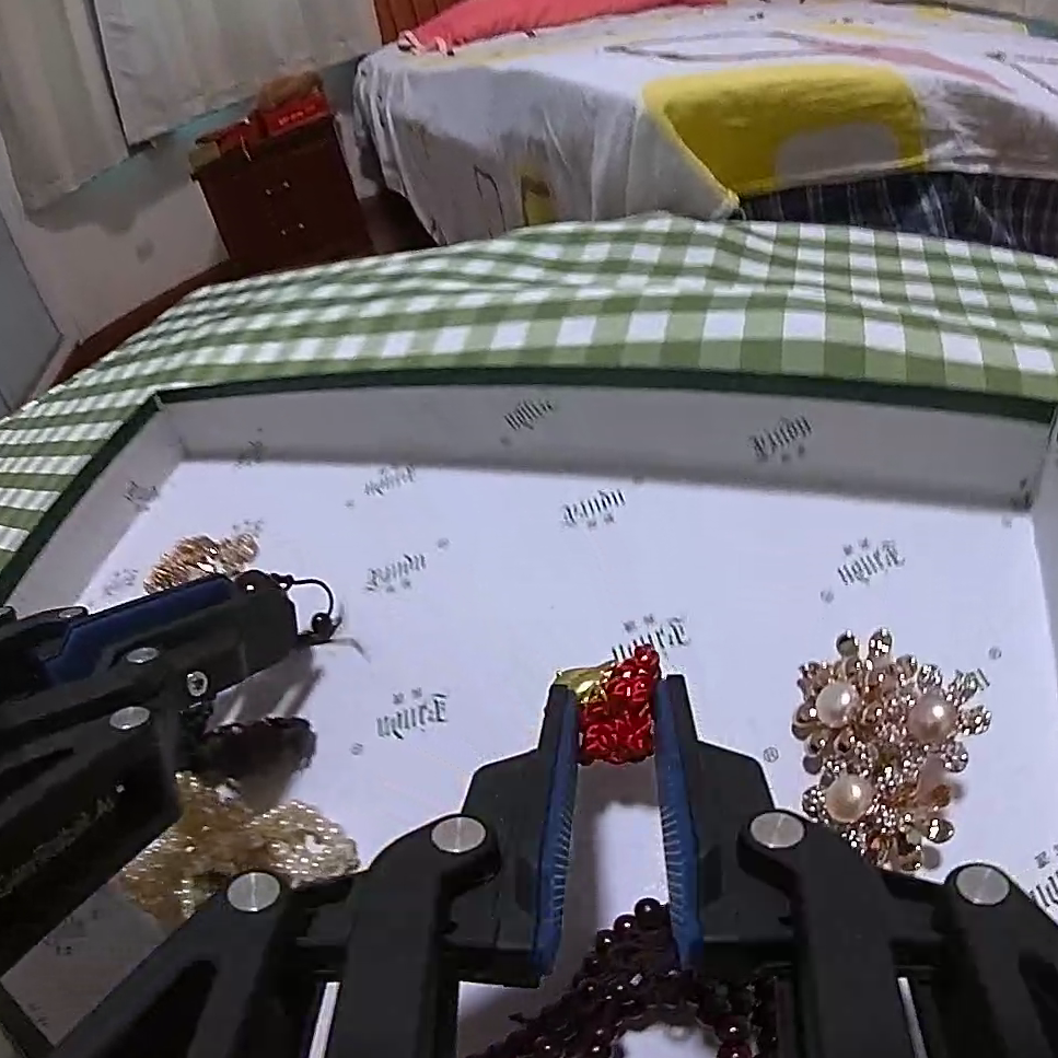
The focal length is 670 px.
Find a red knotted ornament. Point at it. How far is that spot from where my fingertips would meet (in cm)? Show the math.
Where the fingertips would meet: at (617, 725), depth ≈ 12.9 cm
Red knotted ornament: at (620, 705), depth ≈ 12.3 cm
Forward = object depth - fingertip depth = 12.3 - 12.9 = -0.6 cm
Right of the fingertips ≈ 0.1 cm
Down from the fingertips ≈ -0.6 cm
Total distance = √(forward² + right² + down²) = √((-0.6)² + 0.1² + (-0.6)²) = 0.9 cm
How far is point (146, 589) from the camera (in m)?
0.190
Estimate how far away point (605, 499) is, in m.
0.193
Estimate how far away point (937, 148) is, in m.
0.402
